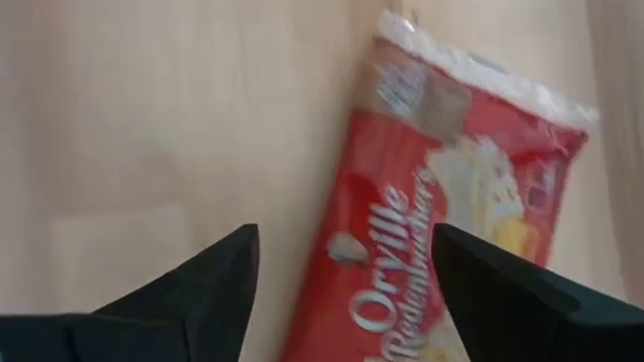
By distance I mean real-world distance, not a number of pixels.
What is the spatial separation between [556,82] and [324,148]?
0.13 meters

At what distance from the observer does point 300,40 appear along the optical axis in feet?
0.48

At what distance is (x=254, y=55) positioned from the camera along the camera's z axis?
0.14 metres

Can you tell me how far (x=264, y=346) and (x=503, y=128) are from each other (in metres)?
0.13

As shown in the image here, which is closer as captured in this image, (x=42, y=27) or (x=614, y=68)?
(x=42, y=27)

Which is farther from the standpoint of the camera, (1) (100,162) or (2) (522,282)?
(1) (100,162)

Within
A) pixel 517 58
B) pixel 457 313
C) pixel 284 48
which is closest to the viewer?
pixel 457 313

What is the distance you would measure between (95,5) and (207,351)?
12.5 centimetres

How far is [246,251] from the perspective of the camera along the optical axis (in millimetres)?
89

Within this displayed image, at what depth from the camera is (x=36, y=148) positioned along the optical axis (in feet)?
0.39

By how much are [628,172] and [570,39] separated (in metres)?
0.08

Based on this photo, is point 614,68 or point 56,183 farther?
point 614,68

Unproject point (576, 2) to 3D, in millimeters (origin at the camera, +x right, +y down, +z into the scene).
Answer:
(139, -97, 197)

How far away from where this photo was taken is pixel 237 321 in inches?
3.30

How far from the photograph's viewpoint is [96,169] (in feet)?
0.40

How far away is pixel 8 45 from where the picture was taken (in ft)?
0.38

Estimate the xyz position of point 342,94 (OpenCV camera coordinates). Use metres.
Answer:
(0.008, -0.036, 0.152)

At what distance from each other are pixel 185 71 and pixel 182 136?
2.4 cm

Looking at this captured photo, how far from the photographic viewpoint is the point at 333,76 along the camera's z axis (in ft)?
0.50

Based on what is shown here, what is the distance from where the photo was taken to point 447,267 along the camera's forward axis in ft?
0.32

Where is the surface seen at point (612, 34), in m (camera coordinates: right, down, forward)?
(0.163, -0.082, 0.204)

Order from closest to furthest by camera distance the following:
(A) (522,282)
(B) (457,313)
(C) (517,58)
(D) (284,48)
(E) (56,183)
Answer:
(A) (522,282), (B) (457,313), (E) (56,183), (D) (284,48), (C) (517,58)

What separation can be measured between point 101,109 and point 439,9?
0.492ft
